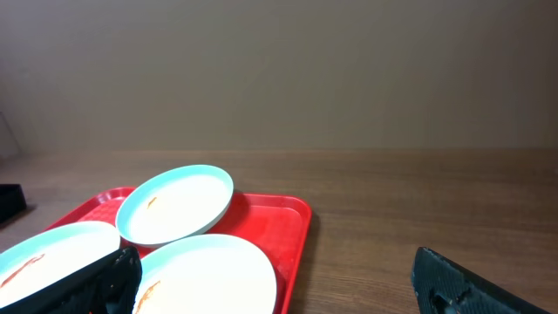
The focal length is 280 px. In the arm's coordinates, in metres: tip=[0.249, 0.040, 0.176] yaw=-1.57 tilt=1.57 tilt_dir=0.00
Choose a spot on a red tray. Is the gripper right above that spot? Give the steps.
Red tray: pixel (292, 228)
Where the gripper would land: below the image
Gap right in the image ≈ 0.001 m
Gap up in the image ≈ 0.236 m
Image right, in the arm's axes = (cos(yaw), sin(yaw)) = (cos(-1.57), sin(-1.57)) = (0.001, -1.000)
Image up, in the arm's axes = (-sin(yaw), cos(yaw)) = (1.000, 0.001)
Move = gap right · image right + gap up · image up = 0.001 · (0.001, -1.000) + 0.236 · (1.000, 0.001) = (0.236, -0.001) m
Goal = tip + move = (0.249, 0.040) + (0.236, -0.001) = (0.485, 0.039) m
Length of the move = √(0.236² + (-0.001)²) = 0.236 m
Lined up (within 0.02 m)? 0.236 ≥ 0.02, so no
